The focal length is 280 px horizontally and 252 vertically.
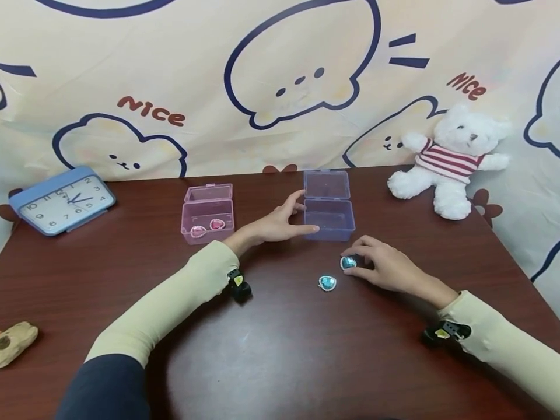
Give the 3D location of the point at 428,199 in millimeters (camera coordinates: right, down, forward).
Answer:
(344, -26, 644)

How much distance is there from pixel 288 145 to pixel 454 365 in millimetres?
545

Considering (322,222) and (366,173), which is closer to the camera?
(322,222)

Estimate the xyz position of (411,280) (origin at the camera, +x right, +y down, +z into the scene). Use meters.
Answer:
(0.205, 0.121, 0.431)

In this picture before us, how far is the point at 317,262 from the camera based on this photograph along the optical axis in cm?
53.9

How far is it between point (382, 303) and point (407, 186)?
11.62 inches

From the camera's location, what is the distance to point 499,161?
60.1cm

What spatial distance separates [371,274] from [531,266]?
346mm

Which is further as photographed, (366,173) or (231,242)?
(366,173)

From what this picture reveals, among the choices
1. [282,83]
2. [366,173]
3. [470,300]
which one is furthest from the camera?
[366,173]

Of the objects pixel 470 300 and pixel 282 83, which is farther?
pixel 282 83

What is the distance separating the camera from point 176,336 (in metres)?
0.445

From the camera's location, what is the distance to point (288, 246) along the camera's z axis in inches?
22.33

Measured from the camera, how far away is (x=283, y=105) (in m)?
0.532

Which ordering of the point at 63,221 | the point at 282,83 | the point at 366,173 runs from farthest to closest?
the point at 366,173 → the point at 63,221 → the point at 282,83

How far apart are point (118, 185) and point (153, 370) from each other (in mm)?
455

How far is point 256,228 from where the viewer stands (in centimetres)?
46.3

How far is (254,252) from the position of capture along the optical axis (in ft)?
1.827

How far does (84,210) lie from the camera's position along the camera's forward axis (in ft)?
1.872

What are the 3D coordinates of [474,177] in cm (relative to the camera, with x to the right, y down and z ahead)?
(46.6, -8.6, 66.4)

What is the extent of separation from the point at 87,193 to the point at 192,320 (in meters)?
0.348

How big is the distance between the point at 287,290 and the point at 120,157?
0.455 metres

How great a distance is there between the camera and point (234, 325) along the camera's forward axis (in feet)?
1.494
